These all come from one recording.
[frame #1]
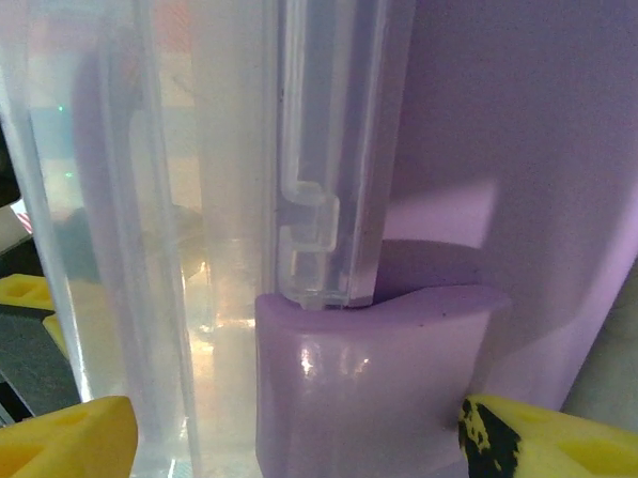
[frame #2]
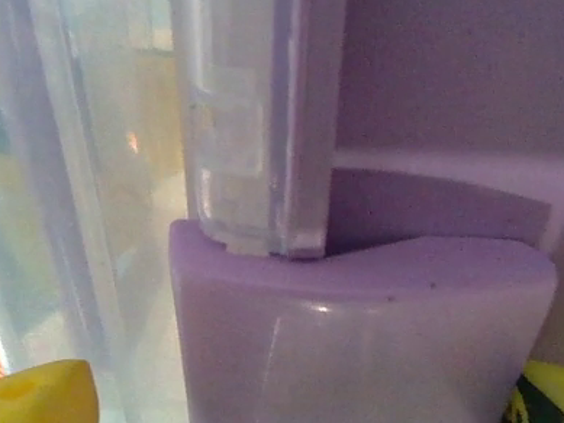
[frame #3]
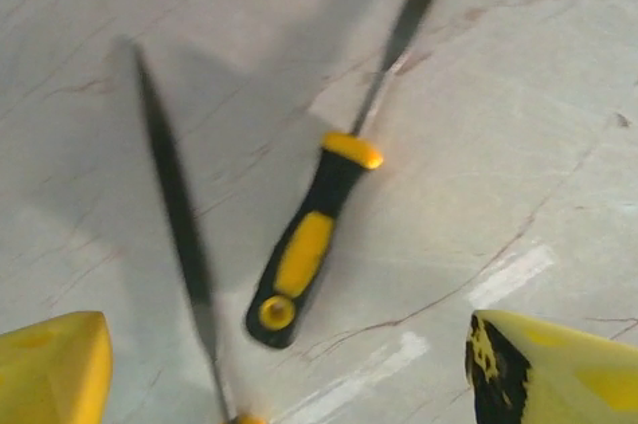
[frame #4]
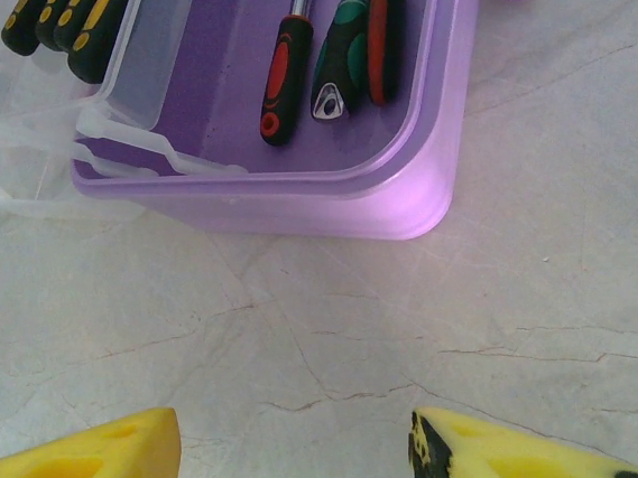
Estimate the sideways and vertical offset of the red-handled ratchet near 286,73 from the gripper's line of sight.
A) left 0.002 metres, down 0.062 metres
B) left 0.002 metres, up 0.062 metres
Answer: B) left 0.002 metres, up 0.062 metres
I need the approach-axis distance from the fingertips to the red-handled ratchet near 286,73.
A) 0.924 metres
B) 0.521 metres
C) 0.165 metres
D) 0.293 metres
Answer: C) 0.165 metres
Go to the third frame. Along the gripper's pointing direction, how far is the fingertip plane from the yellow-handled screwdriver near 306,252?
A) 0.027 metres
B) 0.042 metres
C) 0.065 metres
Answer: B) 0.042 metres
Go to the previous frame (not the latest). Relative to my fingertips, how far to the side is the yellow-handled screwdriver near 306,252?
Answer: Right 0.006 metres
